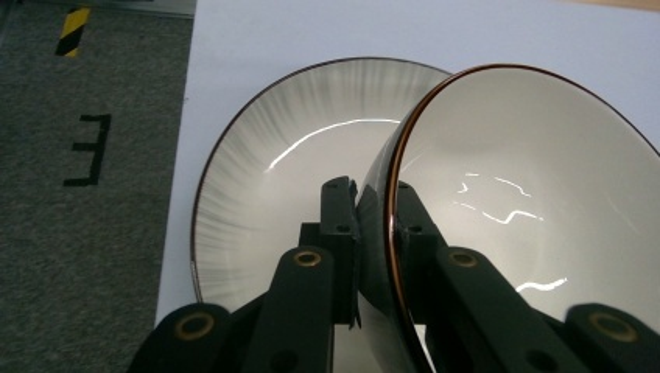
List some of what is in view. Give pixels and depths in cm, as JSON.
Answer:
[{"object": "plate", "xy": [271, 170], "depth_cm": 16.2}]

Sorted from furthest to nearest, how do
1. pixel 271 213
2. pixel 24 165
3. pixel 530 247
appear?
1. pixel 24 165
2. pixel 271 213
3. pixel 530 247

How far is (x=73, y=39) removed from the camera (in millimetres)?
1006

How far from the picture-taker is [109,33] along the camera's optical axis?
103.6 cm

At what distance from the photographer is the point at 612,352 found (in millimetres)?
47

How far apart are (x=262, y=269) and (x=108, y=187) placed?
875mm

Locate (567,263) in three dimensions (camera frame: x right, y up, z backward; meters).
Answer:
(0.082, -0.026, -0.116)

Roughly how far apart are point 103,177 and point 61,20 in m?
0.57

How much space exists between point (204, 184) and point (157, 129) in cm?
91.4

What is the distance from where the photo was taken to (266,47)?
0.21 meters

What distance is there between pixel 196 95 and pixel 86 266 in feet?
2.57

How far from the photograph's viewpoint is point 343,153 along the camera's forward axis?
0.18 metres

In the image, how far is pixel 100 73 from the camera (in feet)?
3.19

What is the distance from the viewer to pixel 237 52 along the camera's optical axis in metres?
0.20

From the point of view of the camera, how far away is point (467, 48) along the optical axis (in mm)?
241

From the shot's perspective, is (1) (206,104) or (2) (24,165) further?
(2) (24,165)

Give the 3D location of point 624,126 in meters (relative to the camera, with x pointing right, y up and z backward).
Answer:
(0.085, 0.017, -0.097)

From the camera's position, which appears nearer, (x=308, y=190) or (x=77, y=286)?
(x=308, y=190)
